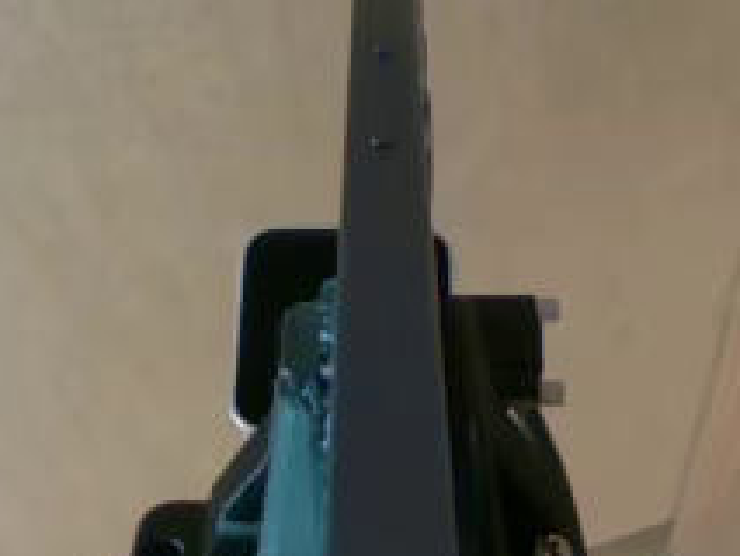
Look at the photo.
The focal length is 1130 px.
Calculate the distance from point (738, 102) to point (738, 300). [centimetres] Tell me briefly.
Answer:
Straight-line distance, point (738, 102) to point (738, 300): 16.9cm.
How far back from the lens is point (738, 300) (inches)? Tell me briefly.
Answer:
Along the camera's viewing axis, point (738, 300) is 26.4in out.
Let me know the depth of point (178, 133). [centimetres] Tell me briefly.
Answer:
Point (178, 133) appears at a camera distance of 46.4cm.
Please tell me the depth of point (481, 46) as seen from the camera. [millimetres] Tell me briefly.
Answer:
Point (481, 46) sits 473mm from the camera.
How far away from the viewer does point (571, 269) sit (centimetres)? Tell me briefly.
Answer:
The range from the camera to point (571, 269) is 60.3cm.
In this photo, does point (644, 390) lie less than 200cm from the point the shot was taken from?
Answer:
Yes
